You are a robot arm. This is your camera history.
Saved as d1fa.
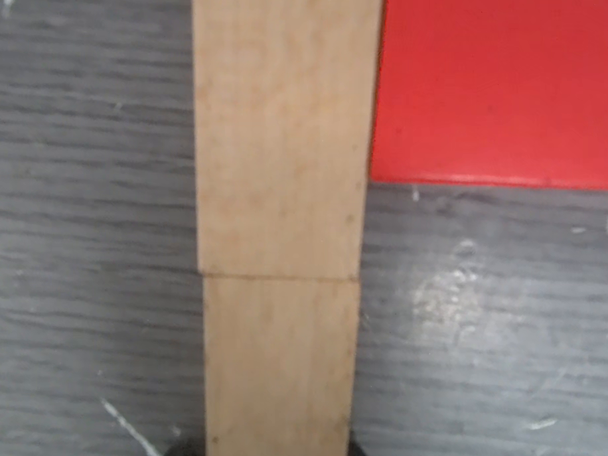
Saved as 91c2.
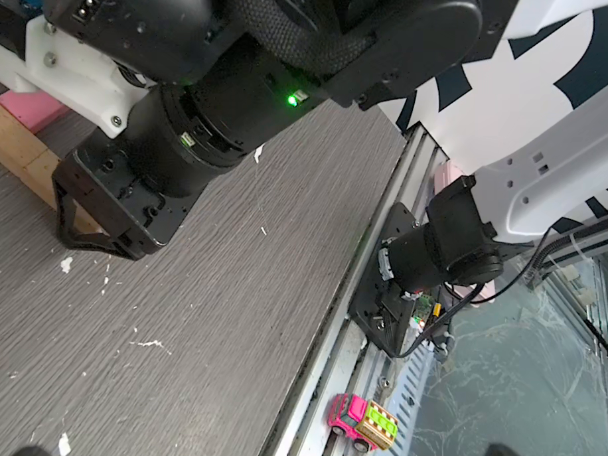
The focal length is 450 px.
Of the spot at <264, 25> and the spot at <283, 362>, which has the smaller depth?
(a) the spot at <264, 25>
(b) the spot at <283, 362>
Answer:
(a)
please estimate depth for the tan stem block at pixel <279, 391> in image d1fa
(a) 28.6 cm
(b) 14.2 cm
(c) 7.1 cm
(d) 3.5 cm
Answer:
(c)
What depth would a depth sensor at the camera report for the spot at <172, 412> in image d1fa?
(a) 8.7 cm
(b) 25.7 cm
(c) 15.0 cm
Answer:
(a)
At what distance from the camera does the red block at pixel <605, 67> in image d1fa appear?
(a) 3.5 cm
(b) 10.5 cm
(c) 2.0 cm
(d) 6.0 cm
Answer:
(d)
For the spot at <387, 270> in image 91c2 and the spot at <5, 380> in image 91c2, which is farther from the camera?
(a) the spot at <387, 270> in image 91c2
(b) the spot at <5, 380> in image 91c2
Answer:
(a)
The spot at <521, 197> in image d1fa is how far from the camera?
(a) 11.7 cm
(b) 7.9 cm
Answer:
(b)
